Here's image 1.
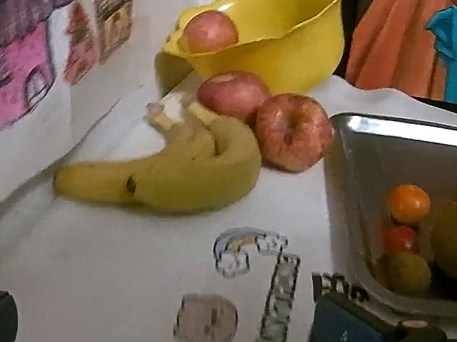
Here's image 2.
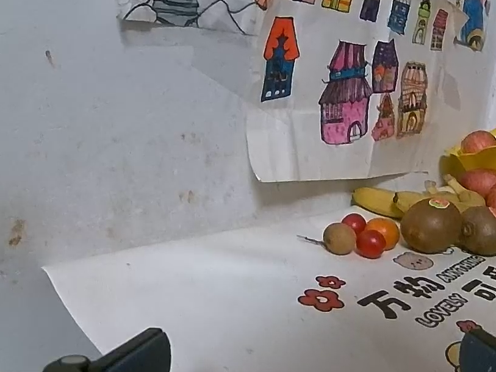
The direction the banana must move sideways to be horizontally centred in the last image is left.
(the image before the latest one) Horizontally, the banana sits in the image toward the left.
